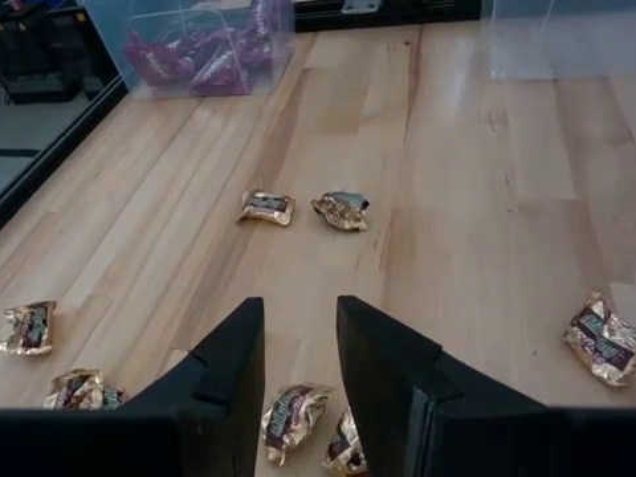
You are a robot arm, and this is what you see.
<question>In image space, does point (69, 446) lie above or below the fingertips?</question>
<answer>Below.</answer>
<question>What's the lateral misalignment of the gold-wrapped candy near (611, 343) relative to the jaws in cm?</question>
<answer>18.7 cm right.</answer>
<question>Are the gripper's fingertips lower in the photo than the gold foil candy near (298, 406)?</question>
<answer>No.</answer>
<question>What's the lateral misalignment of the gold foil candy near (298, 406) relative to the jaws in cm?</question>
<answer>1.3 cm right.</answer>
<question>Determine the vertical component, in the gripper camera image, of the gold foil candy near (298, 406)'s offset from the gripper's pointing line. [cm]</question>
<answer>11.2 cm down.</answer>
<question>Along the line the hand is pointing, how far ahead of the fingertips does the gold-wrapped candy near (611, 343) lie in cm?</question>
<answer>10.6 cm.</answer>
